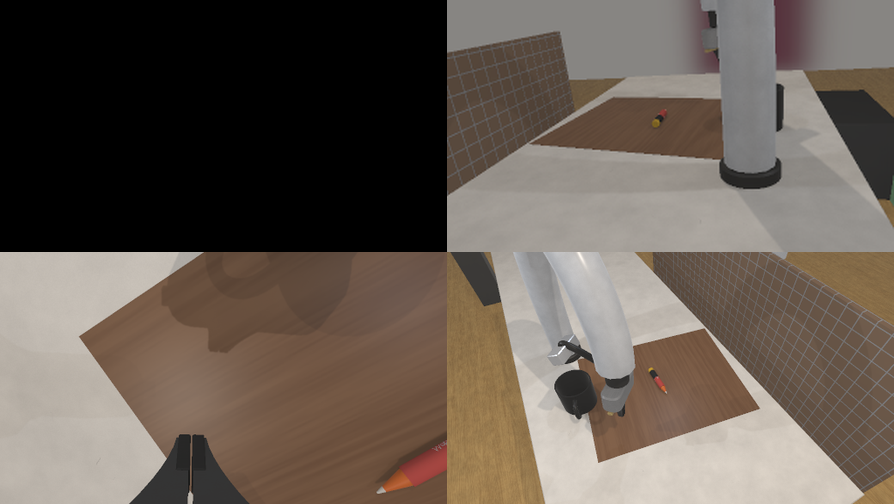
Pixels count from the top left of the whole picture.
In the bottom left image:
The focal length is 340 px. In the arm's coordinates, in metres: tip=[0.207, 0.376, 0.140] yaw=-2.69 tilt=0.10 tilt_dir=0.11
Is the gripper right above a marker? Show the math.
Marker: at (429, 464)
Spot straight below the gripper: (202, 389)
Offset right in the image ≈ 0.160 m
Offset up in the image ≈ -0.041 m
Image right, in the arm's axes = (cos(yaw), sin(yaw)) = (cos(-2.69), sin(-2.69)) = (-0.900, -0.436)
Image up, in the arm's axes = (-sin(yaw), cos(yaw)) = (0.436, -0.900)
Move = offset right * image right + offset up * image up = 0.160 * (-0.900, -0.436) + (-0.041) * (0.436, -0.900) = (-0.162, -0.033) m
Goal = tip + move = (0.207, 0.376) + (-0.162, -0.033) = (0.045, 0.343) m
Length of the move = sqrt((-0.162)^2 + (-0.033)^2) = 0.165 m
Lined up (within 0.02 m)? 0.165 >= 0.02, so no
